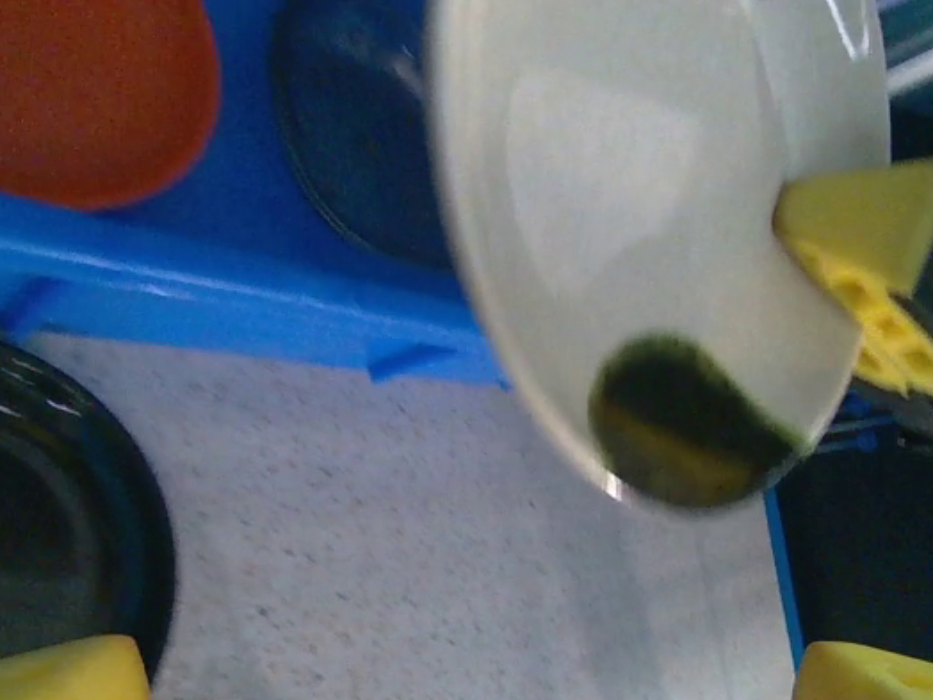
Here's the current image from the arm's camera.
If you counted objects on each side of the photo's vertical midline, which side's count, left or right, would include the plastic bin at (227, 262)?
1: left
2: right

1

Panning which way, right or left, would be sensible if you want the black plate at (27, 520) centred in the shot?
1: left
2: right

1

If the camera pans steadily, which direction, right or left, makes the plastic bin at (227, 262) drop out of view soonest?
1: left
2: right

2

